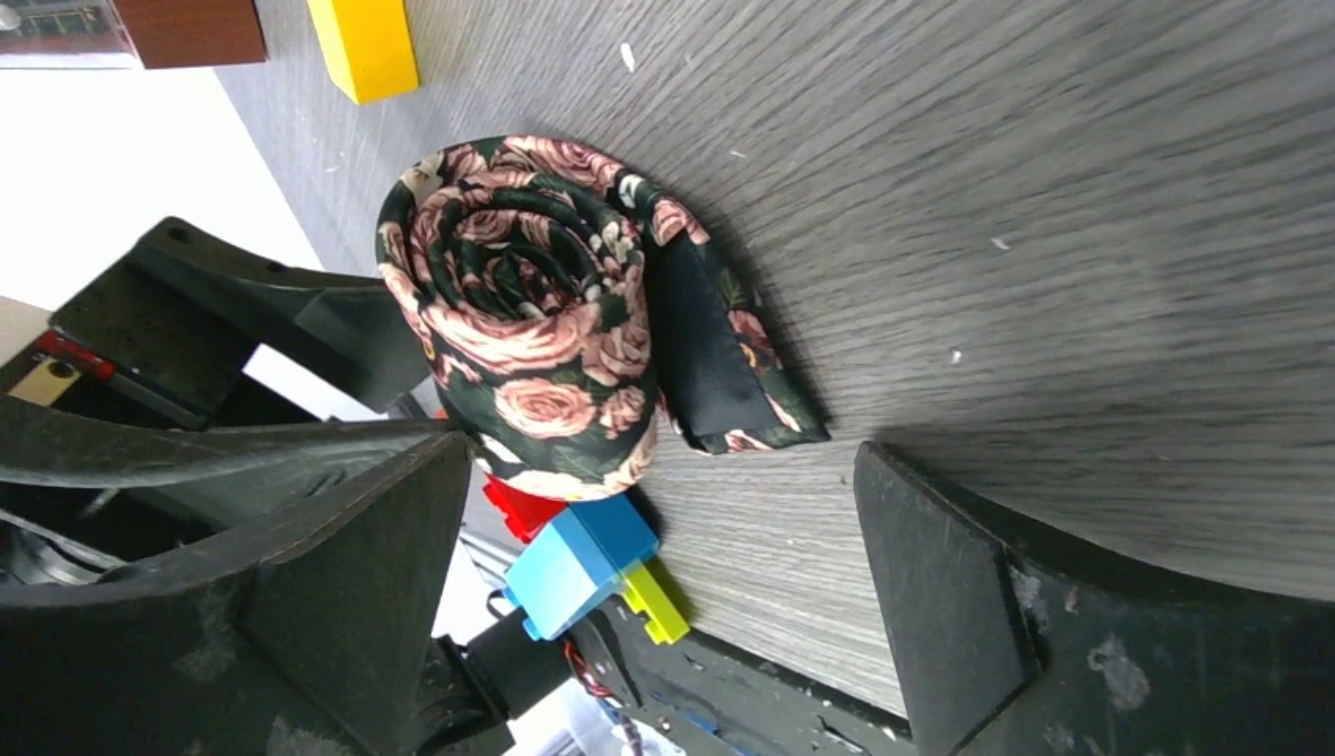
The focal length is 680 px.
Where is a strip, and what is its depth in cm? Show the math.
Position in the image: (553, 268)
Opposite edges: (483, 141), (652, 450)
Span in pixels = sqrt((652 - 483)^2 + (450 - 141)^2) = 352 px
Actual span: about 9.6 cm
Depth = focal length * actual span / span in pixels = 680 * 9.6 / 352 = 18.5 cm
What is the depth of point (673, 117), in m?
0.15
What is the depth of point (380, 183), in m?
0.36
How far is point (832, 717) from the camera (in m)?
0.23
